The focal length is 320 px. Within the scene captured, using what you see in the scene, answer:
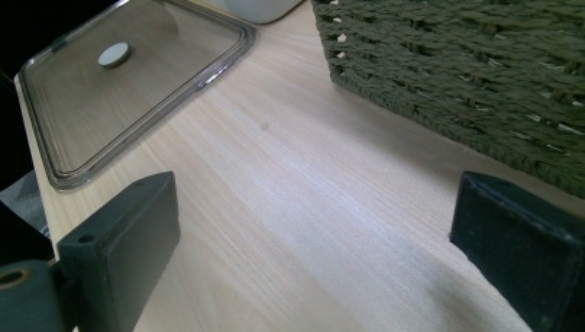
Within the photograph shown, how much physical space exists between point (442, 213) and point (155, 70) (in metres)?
0.268

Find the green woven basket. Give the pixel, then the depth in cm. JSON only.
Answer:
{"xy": [471, 71], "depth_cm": 12.0}

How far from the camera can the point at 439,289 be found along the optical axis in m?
0.120

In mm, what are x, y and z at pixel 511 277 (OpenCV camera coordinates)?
(53, 27, 76)

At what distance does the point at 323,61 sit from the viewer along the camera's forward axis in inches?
8.64

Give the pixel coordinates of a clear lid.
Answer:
[125,84]

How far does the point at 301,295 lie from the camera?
13.4cm

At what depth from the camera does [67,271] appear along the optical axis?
5.7cm

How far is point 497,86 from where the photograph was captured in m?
0.117

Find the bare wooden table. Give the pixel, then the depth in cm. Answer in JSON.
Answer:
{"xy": [284, 202], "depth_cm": 16.4}

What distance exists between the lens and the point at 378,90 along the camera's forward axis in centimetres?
17.1

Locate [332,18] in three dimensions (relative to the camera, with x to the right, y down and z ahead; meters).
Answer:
(0.021, -0.077, 0.163)

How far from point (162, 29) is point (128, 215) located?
329mm

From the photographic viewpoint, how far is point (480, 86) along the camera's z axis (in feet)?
0.401

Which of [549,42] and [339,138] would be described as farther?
[339,138]

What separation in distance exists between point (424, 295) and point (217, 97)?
0.185 metres

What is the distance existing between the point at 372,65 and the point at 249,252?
4.44 inches

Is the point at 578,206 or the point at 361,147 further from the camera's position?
the point at 361,147

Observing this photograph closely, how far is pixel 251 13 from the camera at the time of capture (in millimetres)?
267

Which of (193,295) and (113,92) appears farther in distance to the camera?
(113,92)
